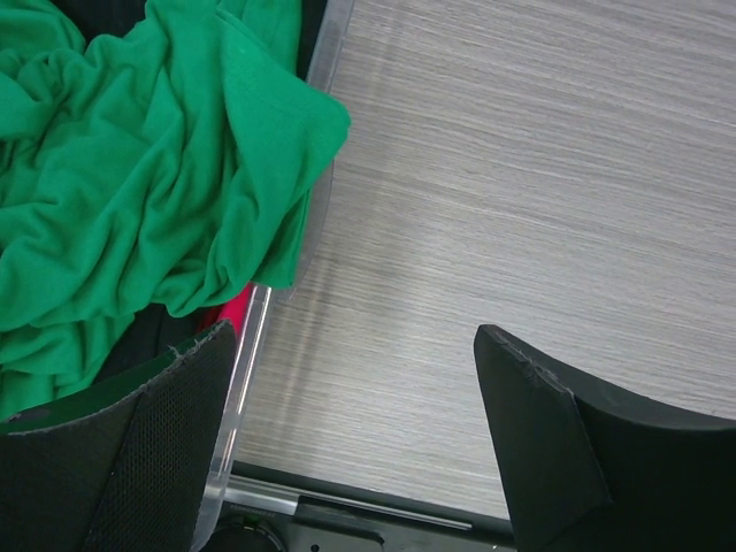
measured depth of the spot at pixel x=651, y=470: 6.2 centimetres
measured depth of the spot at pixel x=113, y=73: 24.4 centimetres
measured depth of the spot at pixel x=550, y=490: 9.4 centimetres
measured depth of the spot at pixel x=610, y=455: 7.2 centimetres
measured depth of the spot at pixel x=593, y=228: 33.4 centimetres
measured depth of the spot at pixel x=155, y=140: 23.8 centimetres
